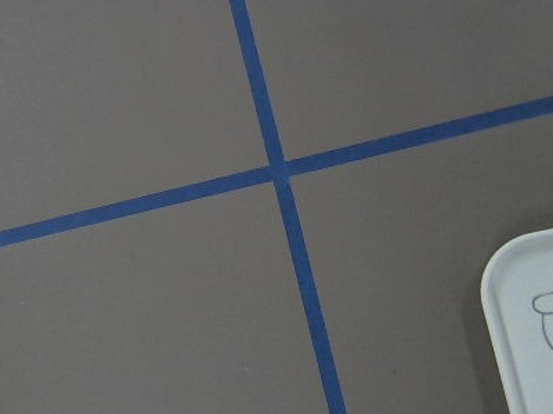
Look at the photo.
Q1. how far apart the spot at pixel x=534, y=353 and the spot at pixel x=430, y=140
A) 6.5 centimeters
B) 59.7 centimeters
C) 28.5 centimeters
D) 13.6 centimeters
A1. D)

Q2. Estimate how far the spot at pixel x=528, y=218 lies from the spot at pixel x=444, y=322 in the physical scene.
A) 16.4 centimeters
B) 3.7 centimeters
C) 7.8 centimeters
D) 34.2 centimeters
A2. C)

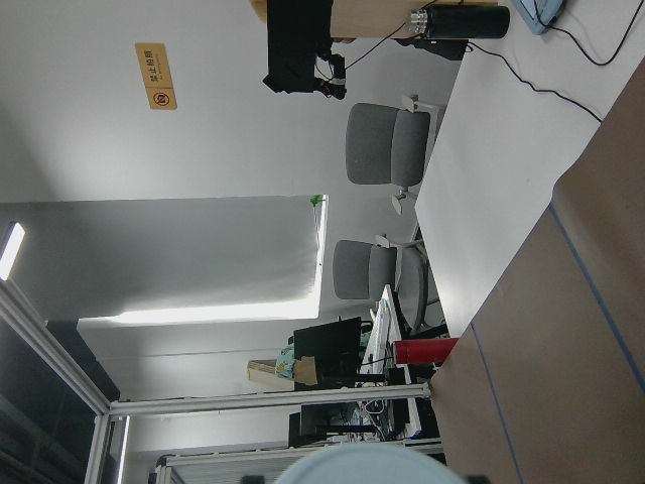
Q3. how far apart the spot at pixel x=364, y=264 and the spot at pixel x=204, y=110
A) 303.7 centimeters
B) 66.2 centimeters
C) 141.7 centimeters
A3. C)

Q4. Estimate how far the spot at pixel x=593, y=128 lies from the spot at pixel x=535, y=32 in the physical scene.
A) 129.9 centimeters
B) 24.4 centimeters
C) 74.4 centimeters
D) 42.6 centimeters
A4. B)

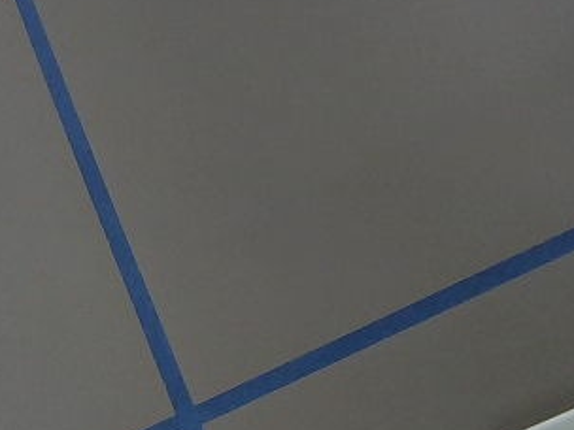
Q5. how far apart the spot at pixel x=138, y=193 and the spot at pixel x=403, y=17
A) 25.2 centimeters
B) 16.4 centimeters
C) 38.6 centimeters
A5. B)

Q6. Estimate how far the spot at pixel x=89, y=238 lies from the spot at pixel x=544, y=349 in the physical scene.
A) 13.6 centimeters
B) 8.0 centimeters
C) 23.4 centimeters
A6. C)

